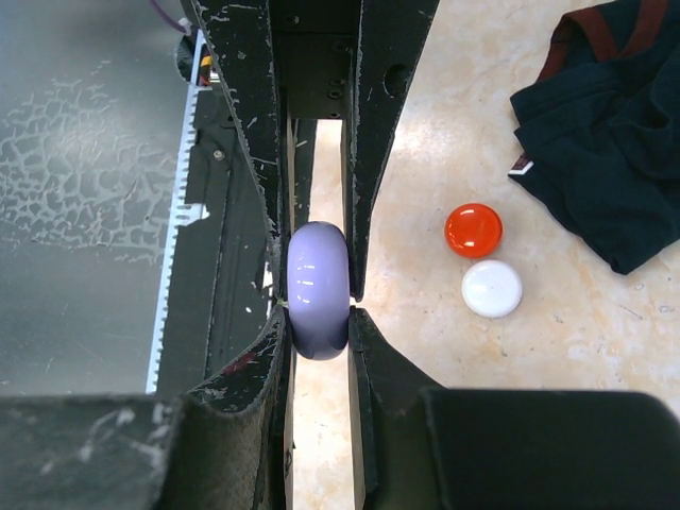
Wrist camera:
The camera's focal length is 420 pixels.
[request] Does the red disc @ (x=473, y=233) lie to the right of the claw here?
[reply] Yes
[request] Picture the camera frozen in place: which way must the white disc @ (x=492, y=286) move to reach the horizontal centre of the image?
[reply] Left
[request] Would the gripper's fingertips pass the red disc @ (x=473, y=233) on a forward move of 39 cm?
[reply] Yes
